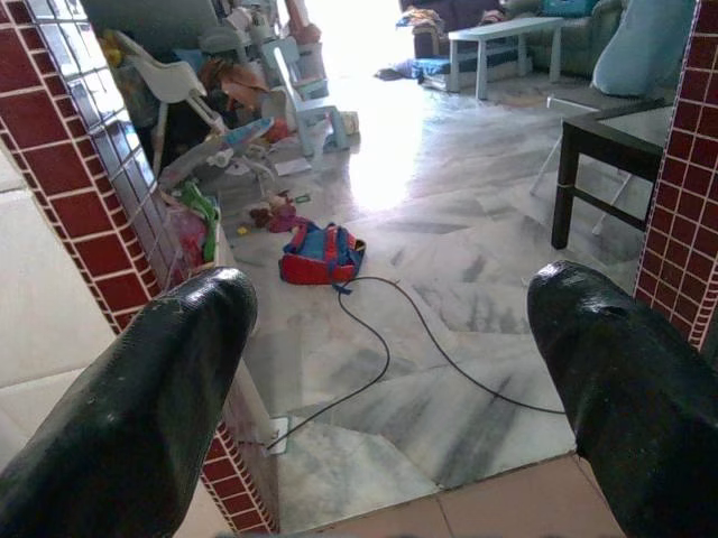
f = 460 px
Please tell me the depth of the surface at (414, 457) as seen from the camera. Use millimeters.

915

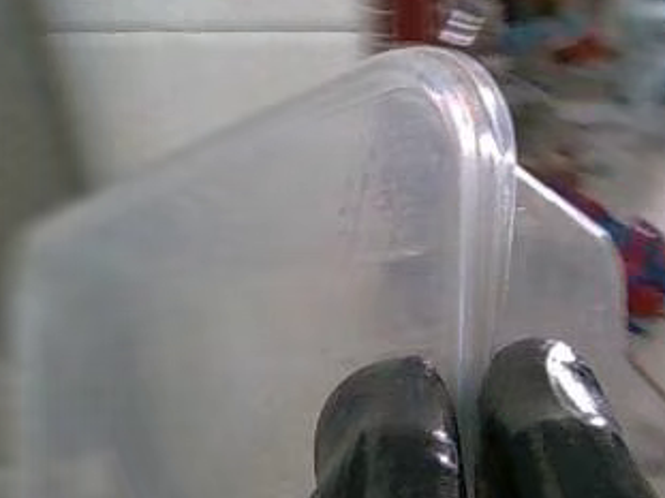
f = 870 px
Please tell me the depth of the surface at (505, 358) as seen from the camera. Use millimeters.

92

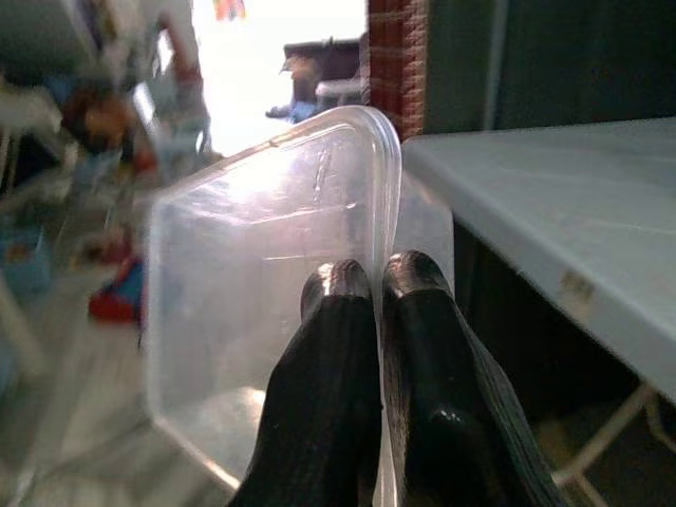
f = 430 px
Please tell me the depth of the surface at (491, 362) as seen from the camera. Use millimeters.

66

